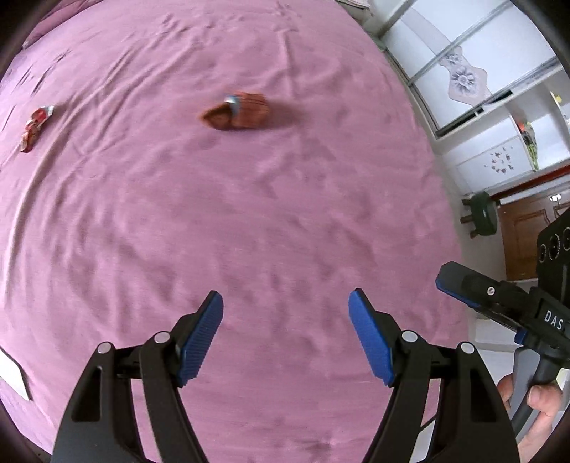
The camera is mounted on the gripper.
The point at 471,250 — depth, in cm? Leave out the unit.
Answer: 123.7
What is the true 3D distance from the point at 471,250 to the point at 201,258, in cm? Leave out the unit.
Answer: 183.6
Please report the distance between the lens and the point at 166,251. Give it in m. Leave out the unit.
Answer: 0.201
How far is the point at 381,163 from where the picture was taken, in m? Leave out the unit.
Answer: 0.314
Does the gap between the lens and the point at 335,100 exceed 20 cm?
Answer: Yes
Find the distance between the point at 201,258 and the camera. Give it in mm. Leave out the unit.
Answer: 211
